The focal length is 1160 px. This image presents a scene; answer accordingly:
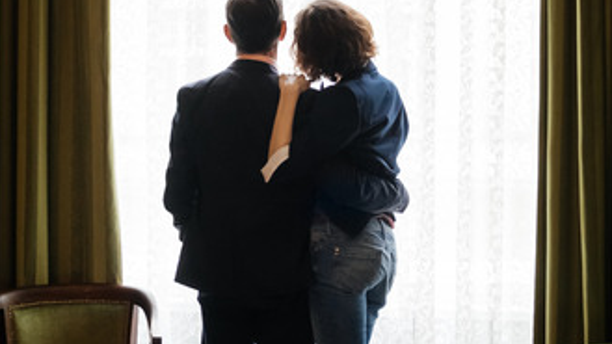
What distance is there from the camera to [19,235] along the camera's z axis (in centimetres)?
366

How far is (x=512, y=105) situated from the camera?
11.7 ft

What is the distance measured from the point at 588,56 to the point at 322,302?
1.09 m

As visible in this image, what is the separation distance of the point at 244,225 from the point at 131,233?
0.93 meters

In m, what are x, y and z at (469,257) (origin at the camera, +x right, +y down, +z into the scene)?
(0.50, 0.26, 3.56)

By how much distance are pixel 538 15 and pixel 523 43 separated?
0.09 meters

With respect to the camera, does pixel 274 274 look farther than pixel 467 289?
No

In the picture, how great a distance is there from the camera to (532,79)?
3.57 metres

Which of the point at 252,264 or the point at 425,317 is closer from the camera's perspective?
the point at 252,264

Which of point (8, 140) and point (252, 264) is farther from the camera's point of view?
point (8, 140)

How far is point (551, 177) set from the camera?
343 centimetres

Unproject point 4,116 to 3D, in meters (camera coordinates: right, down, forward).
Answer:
(-0.96, -0.18, 3.66)

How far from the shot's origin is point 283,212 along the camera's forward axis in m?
2.95

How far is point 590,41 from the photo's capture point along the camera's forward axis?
340cm

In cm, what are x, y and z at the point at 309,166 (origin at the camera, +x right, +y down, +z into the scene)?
(1, -1, 292)

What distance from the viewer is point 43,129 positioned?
3.66m

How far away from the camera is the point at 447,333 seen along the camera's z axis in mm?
3609

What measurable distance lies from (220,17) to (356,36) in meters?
0.81

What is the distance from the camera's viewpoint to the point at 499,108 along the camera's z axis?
140 inches

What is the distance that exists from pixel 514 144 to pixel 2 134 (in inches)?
63.3

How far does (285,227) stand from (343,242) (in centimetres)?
18
